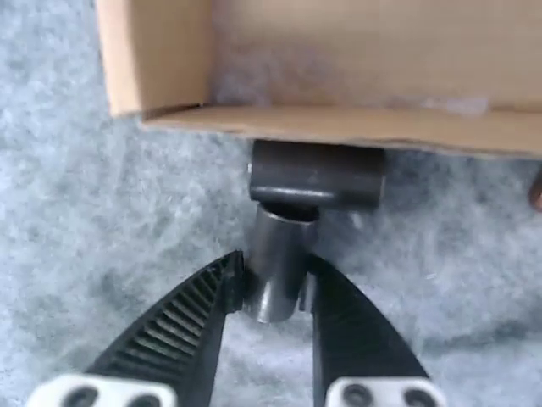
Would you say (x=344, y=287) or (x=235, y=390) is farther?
(x=235, y=390)

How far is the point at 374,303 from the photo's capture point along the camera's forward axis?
0.13 m

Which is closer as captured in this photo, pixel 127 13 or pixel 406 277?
pixel 127 13

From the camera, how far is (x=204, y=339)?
0.296 ft

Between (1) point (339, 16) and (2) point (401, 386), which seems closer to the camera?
(2) point (401, 386)

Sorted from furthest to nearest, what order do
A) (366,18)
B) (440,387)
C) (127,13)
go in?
(440,387) → (366,18) → (127,13)

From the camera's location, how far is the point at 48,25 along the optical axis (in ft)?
0.39

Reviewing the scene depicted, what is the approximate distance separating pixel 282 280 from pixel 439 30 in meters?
0.08

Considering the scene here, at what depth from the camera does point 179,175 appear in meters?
0.13

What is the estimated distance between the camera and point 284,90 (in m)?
0.11

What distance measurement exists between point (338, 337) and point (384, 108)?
0.206 ft

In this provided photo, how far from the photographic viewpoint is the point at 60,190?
13.4cm

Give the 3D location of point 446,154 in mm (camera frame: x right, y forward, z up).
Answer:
(48, 109, 14)

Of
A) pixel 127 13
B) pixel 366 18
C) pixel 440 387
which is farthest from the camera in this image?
pixel 440 387

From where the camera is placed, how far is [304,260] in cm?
11.5

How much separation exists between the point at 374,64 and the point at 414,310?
0.253 ft

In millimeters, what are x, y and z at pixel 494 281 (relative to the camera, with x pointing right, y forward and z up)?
(65, 117, -24)

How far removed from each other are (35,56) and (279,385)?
139 mm

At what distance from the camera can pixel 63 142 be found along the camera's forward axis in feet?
0.42

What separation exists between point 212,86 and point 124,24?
0.05m

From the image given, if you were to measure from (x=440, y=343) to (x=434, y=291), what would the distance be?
0.062 feet

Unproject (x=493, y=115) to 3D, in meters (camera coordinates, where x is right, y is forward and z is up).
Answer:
(0.056, 0.101, 0.023)

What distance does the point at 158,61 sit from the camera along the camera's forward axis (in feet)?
0.27
